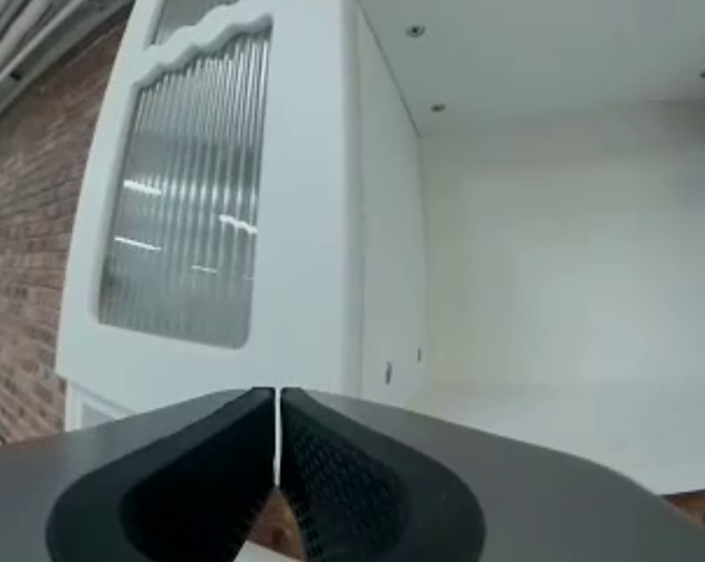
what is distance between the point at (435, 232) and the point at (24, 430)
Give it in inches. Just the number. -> 53.2
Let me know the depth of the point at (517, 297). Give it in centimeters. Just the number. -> 37.0
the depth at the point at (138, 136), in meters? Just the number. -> 0.273
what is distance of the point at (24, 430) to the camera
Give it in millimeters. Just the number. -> 846
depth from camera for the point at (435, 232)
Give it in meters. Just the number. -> 0.402
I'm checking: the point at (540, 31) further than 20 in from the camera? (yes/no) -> no
